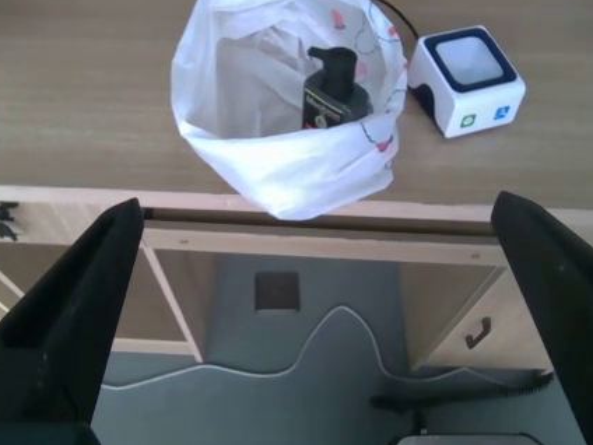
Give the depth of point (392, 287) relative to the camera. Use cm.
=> Roughly 124.0 centimeters.
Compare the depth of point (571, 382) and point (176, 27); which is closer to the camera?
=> Point (571, 382).
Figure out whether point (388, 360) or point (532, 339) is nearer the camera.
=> Point (532, 339).
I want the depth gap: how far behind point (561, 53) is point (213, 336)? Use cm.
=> Roughly 46.7 centimeters.
